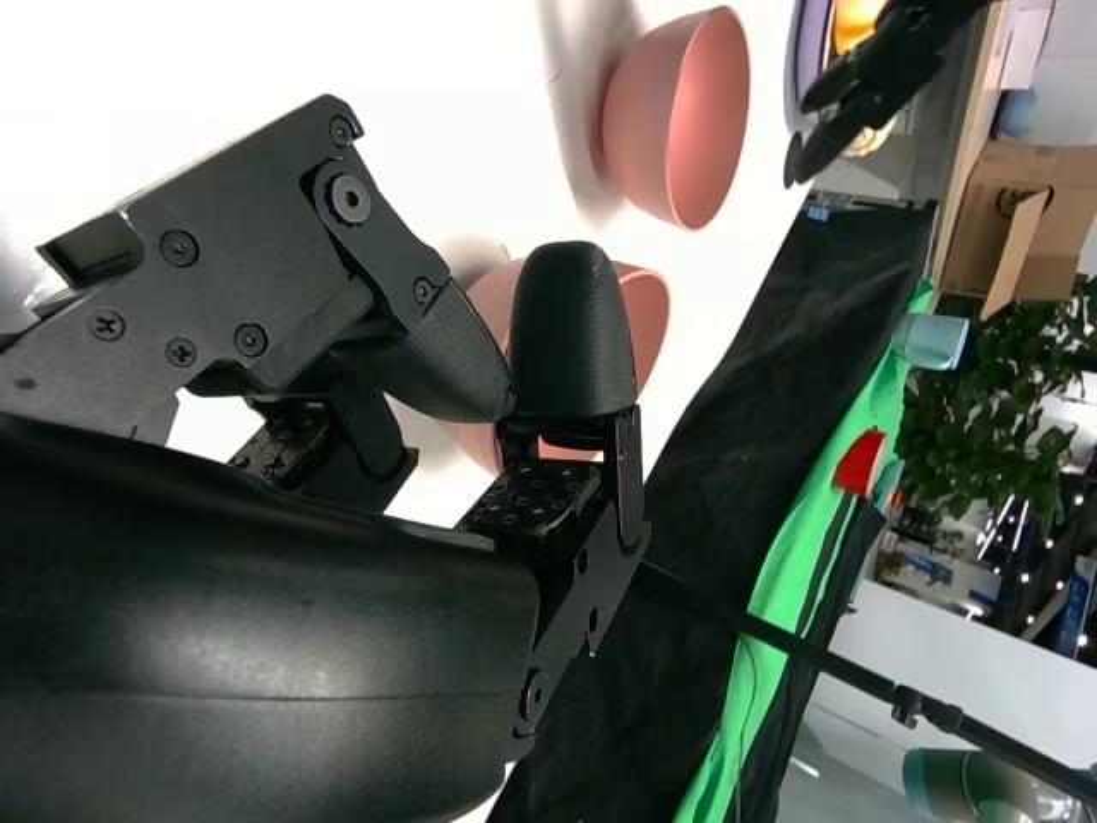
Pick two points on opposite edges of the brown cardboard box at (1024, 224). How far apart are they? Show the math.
Physical span ≈ 34.3 cm
Edge pixels: (1002, 308), (1045, 146)
Span in pixels = sqrt((1045 - 1002)^2 + (308 - 146)^2) = 168 px
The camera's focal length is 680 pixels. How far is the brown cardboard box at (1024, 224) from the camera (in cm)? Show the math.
Depth = focal length * physical span / span in pixels = 680 * 34.3 / 168 = 138.8 cm
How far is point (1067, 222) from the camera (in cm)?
142.3
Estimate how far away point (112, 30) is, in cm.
18.1
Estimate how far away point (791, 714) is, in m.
1.192
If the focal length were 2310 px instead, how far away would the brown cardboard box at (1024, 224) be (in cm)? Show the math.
Depth = focal length * physical span / span in pixels = 2310 * 34.3 / 168 = 471.6 cm
